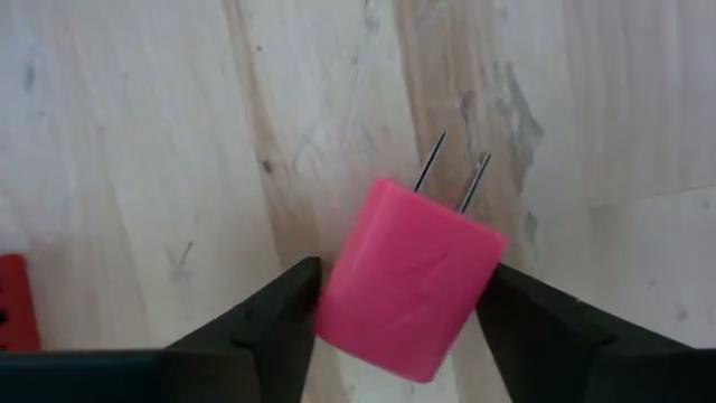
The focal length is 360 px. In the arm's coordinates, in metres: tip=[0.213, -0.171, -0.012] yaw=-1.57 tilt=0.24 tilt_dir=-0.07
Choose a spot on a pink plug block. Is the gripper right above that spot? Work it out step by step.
Pink plug block: pixel (418, 259)
Going straight down, the gripper lands at: (394, 268)
Error right in the image ≈ 0.003 m
Error up in the image ≈ 0.009 m
Image right, in the arm's axes = (cos(yaw), sin(yaw)) = (cos(-1.57), sin(-1.57)) = (0.001, -1.000)
Image up, in the arm's axes = (-sin(yaw), cos(yaw)) = (1.000, 0.001)
Move = error right * image right + error up * image up = 0.003 * (0.001, -1.000) + 0.009 * (1.000, 0.001) = (0.009, -0.003) m
Goal = tip + move = (0.213, -0.171) + (0.009, -0.003) = (0.222, -0.174) m
Length of the move = sqrt(0.009^2 + (-0.003)^2) = 0.009 m
Lined up (within 0.02 m)? 0.009 < 0.02, so yes
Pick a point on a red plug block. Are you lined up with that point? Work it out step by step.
Red plug block: pixel (18, 324)
Going straight down, the gripper lands at: (394, 268)
Error right in the image ≈ -0.117 m
Error up in the image ≈ -0.017 m
Image right, in the arm's axes = (cos(yaw), sin(yaw)) = (cos(-1.57), sin(-1.57)) = (0.001, -1.000)
Image up, in the arm's axes = (-sin(yaw), cos(yaw)) = (1.000, 0.001)
Move = error right * image right + error up * image up = -0.117 * (0.001, -1.000) + (-0.017) * (1.000, 0.001) = (-0.017, 0.117) m
Goal = tip + move = (0.213, -0.171) + (-0.017, 0.117) = (0.196, -0.054) m
Length of the move = sqrt((-0.017)^2 + 0.117^2) = 0.118 m
Lined up (within 0.02 m)? 0.118 >= 0.02, so no
